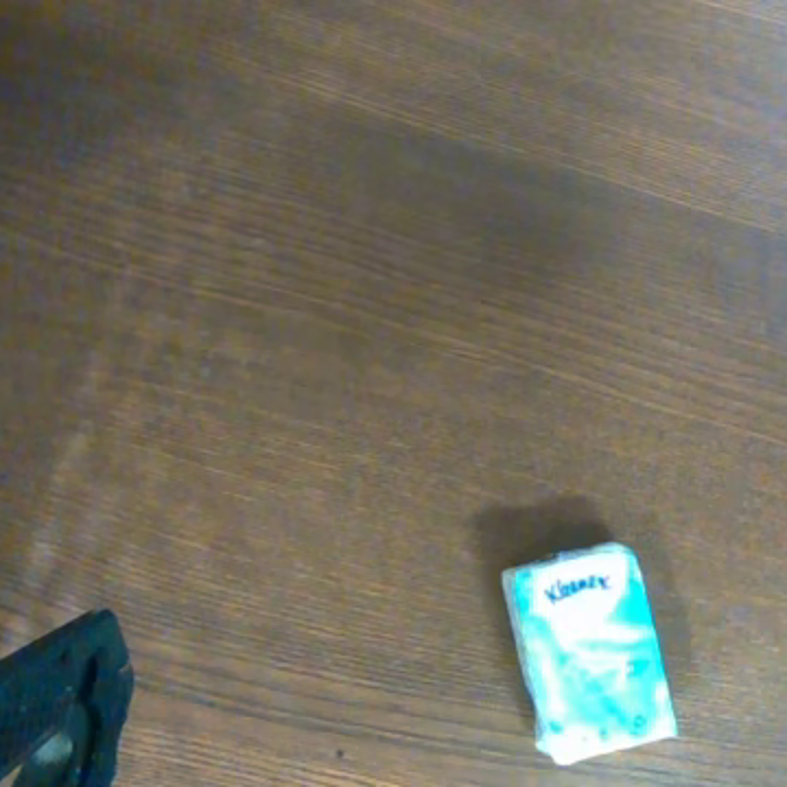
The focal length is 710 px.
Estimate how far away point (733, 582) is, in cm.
31.6
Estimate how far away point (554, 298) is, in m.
0.334
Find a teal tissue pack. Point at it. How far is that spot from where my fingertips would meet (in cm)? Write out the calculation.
Where the fingertips would meet: at (477, 646), depth: about 9.5 cm
Teal tissue pack: at (576, 593), depth: about 28.0 cm
Ahead = object depth - fingertip depth = 28.0 - 9.5 = 18.5 cm
Right of the fingertips: about 3.7 cm
Down from the fingertips: about 4.4 cm
Straight-line distance = sqrt(ahead^2 + right^2 + down^2) = sqrt(18.5^2 + 3.7^2 + 4.4^2) = 19.4 cm
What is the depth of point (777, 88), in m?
0.373
